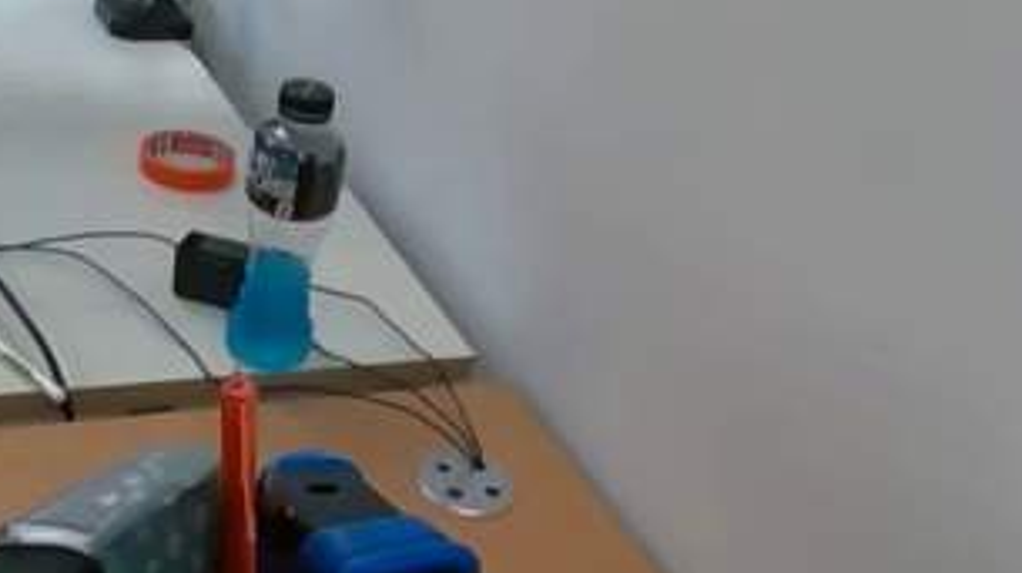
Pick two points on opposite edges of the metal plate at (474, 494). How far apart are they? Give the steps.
True span ≈ 7.2 cm
Edges: (418, 475), (514, 494)
Apparent span = sqrt((514 - 418)^2 + (494 - 475)^2) = 98 px
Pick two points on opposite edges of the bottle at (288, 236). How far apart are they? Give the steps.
True span ≈ 22.7 cm
Edges: (271, 371), (308, 82)
Apparent span = sqrt((308 - 271)^2 + (371 - 82)^2) = 291 px
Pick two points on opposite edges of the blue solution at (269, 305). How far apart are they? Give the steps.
True span ≈ 9.2 cm
Edges: (269, 252), (269, 370)
Apparent span = 370 - 252 = 118 px
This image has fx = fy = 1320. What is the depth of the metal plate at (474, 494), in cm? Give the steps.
Distance from the camera = focal length * true span / apparent span = 1320 * 7.2 / 98 = 97.0 cm
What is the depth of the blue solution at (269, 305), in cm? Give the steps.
Distance from the camera = focal length * true span / apparent span = 1320 * 9.2 / 118 = 102.9 cm
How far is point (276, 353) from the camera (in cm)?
103.3
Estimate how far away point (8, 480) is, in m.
0.887
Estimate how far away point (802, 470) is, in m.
0.799
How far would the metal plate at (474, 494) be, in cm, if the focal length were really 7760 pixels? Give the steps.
Distance from the camera = focal length * true span / apparent span = 7760 * 7.2 / 98 = 570.1 cm
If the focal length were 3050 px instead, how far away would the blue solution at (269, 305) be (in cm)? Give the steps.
Distance from the camera = focal length * true span / apparent span = 3050 * 9.2 / 118 = 237.8 cm
